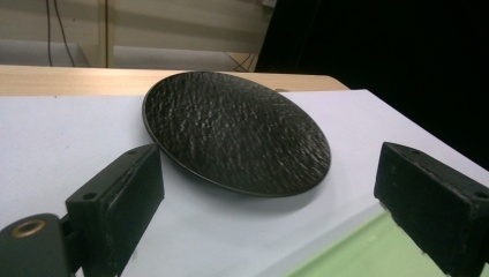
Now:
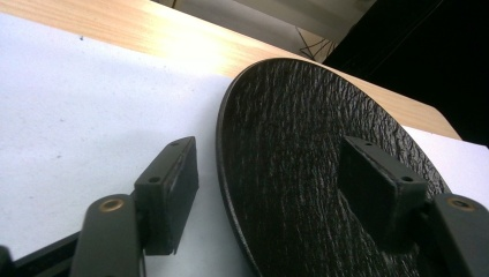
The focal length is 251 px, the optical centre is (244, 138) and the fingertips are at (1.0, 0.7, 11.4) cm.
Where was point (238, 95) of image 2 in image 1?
[151, 98]
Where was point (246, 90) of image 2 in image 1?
[156, 95]
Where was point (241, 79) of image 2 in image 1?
[152, 90]
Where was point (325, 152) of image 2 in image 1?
[220, 116]
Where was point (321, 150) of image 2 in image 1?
[216, 116]
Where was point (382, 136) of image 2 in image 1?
[261, 100]
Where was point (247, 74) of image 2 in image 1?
[155, 87]
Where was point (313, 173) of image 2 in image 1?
[212, 129]
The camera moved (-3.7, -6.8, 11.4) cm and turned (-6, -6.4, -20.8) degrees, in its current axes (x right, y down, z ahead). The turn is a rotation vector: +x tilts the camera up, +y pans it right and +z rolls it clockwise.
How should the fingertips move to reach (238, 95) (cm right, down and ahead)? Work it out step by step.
Same point in image 1: (151, 98)
Lens distortion: small
Corrected for the turn = (151, 98) rotated by (6, 6.4, 20.8) degrees = (204, 47)
Disparity in y = 47 - 95 = -48 px
Pixels from centre = 47 - 138 = -91 px
Depth = (focal length × move down - pixels from centre × move ahead) / disparity = (251 × (-6.8) - (-91) × 11.4) / (-48) = (-1706.8 - (-1037.4)) / (-48) = -669.4 / (-48) = 13.9 cm
Right of the camera = (x - centre x) × depth / focal length = (238 - 244) × 13.9 / 251 = -0.3 cm
Down from the camera = (y - centre y) × depth / focal length = (95 - 138) × 13.9 / 251 = -2.4 cm
Offset = (right, down, depth) - fingertips = (-0.3, -2.4, 13.9) - (1.0, 0.7, 11.4) = (-1.3, -3.1, 2.5) cm
Is that point where the fingertips would close? no
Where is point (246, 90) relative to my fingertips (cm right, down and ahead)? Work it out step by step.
Same point in image 1: (156, 95)
Lens distortion: small
Corrected for the turn = (156, 95) rotated by (6, 6.4, 20.8) degrees = (209, 46)
Disparity in y = 46 - 90 = -44 px
Pixels from centre = 46 - 138 = -92 px
Depth = (focal length × move down - pixels from centre × move ahead) / disparity = (251 × (-6.8) - (-92) × 11.4) / (-44) = (-1706.8 - (-1048.8)) / (-44) = -658 / (-44) = 15.0 cm
Right of the camera = (x - centre x) × depth / focal length = (246 - 244) × 15.0 / 251 = 0.1 cm
Down from the camera = (y - centre y) × depth / focal length = (90 - 138) × 15.0 / 251 = -2.9 cm
Offset = (right, down, depth) - fingertips = (0.1, -2.9, 15.0) - (1.0, 0.7, 11.4) = (-0.9, -3.6, 3.6) cm
Is that point where the fingertips would close? no
